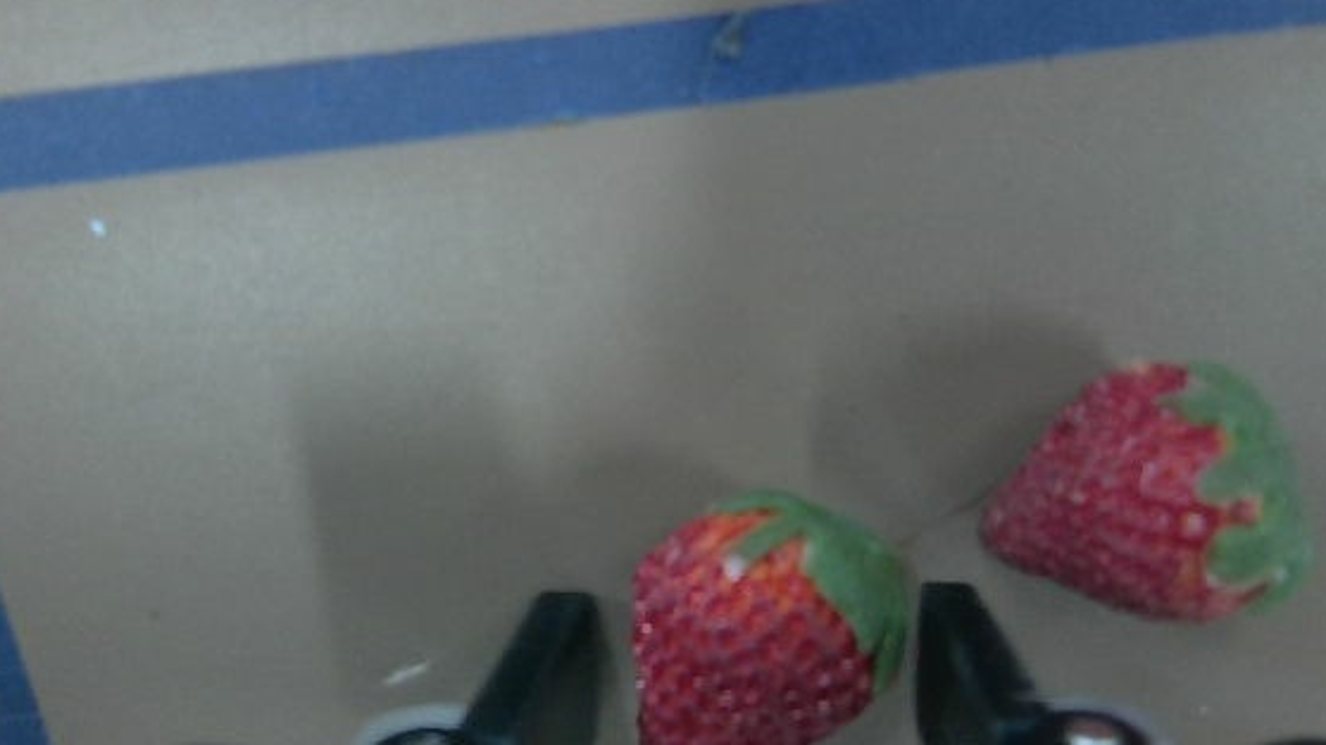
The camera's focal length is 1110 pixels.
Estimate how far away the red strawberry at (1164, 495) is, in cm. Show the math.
Real size ≈ 3.2 cm
Endpoints: (1119, 606), (1217, 366)
Size in pixels = √((1217 − 1119)² + (606 − 366)²) = 259 px
Depth = focal length × real size ÷ size in pixels = 1110 × 3.2 ÷ 259 = 13.7 cm
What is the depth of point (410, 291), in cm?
13.1
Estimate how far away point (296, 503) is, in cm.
13.8
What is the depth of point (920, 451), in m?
0.147
